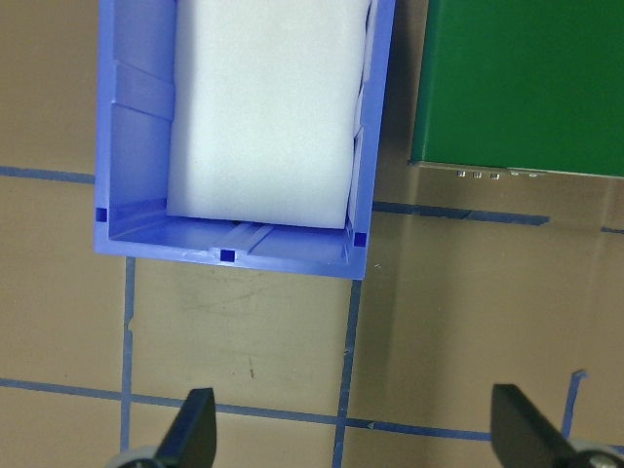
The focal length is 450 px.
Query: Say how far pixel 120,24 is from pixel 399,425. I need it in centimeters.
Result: 46.5 centimeters
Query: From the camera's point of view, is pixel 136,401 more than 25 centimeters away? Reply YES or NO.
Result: YES
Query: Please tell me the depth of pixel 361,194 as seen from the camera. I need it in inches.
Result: 12.9 inches
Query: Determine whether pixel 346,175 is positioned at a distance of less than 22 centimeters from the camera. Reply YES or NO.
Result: NO
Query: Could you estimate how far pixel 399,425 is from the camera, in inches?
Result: 19.6 inches
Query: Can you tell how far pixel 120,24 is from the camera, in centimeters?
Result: 32.6 centimeters
